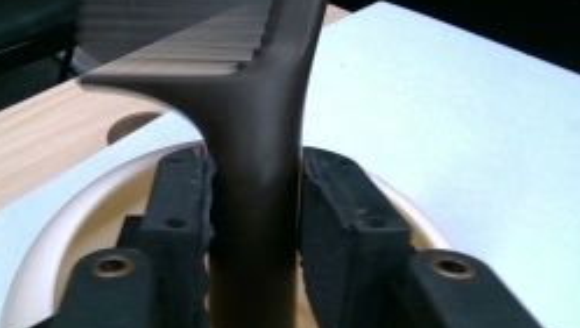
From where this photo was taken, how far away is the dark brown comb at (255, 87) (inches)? 3.9 inches
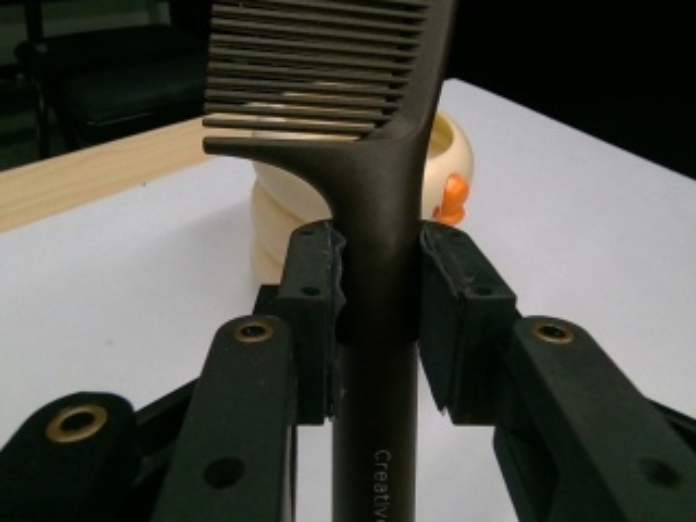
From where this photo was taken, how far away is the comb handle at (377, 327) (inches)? 3.9 inches
